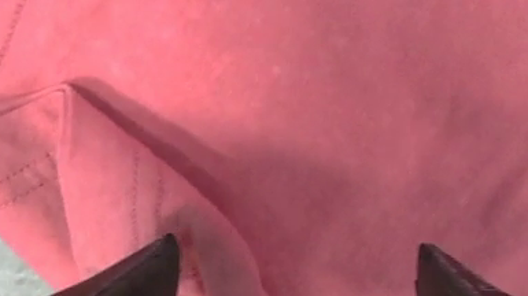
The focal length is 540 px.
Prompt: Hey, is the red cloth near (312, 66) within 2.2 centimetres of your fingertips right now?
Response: No.

